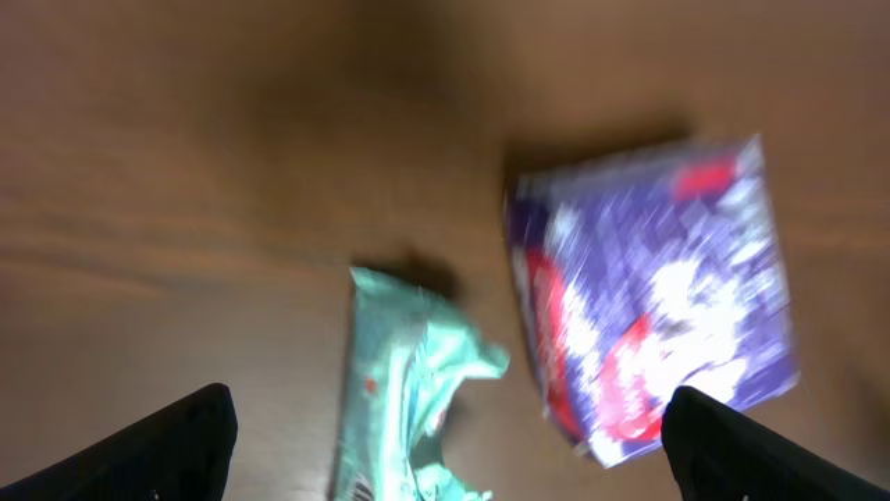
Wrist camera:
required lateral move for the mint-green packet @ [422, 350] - left
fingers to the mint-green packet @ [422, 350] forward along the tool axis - 8.3cm
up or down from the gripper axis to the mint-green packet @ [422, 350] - down
